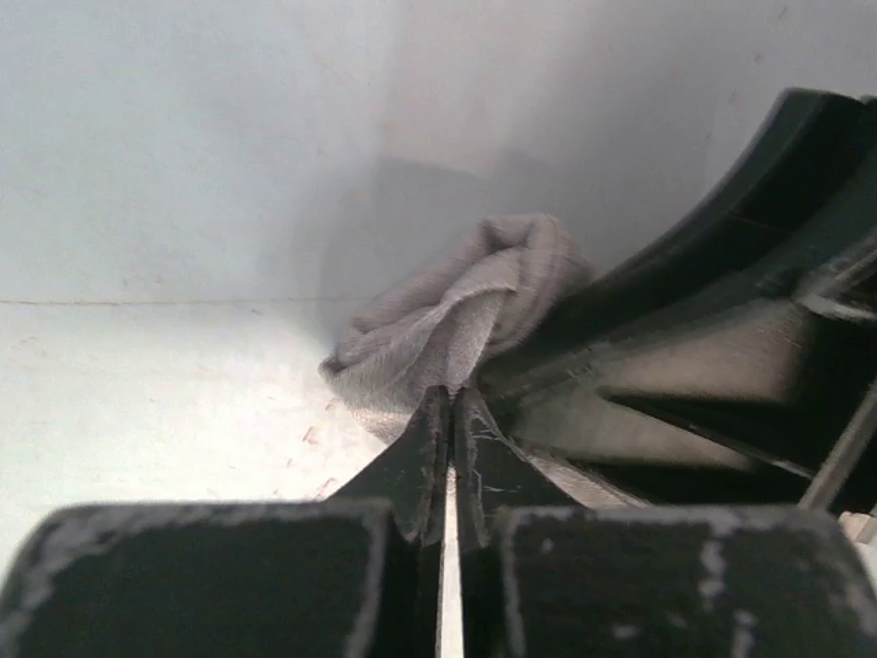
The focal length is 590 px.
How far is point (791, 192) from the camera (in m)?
0.15
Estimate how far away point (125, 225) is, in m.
0.14
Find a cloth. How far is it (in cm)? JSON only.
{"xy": [470, 305], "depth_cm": 15.0}
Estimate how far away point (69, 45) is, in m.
0.12
